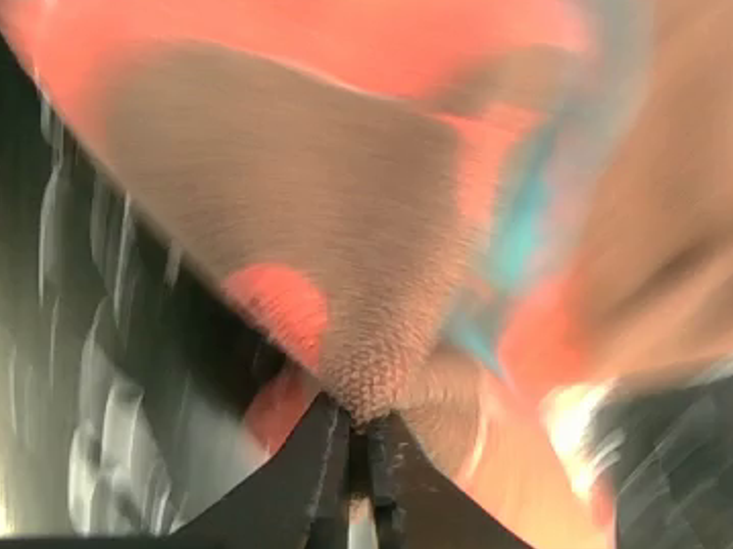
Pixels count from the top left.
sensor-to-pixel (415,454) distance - 0.11 meters
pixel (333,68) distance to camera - 0.25 meters
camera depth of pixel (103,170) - 0.25 meters
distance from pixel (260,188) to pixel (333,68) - 0.05 meters
